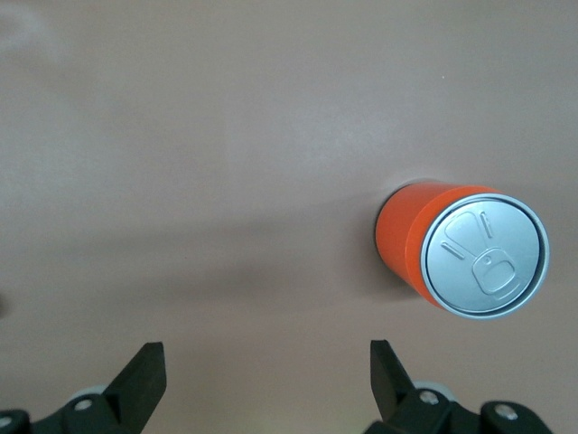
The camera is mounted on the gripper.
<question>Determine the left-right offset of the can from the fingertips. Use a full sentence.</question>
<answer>Centering the tool tip on the can calls for a sideways translation of 23.8 centimeters to the right.</answer>
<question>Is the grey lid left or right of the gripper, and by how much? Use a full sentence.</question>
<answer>In the left-right direction, the grey lid is displaced from the claw by 26.1 centimeters to the right.</answer>
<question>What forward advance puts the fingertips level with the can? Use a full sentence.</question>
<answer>Measured along the approach axis, the fingertips are short of the can by 27.6 centimeters.</answer>
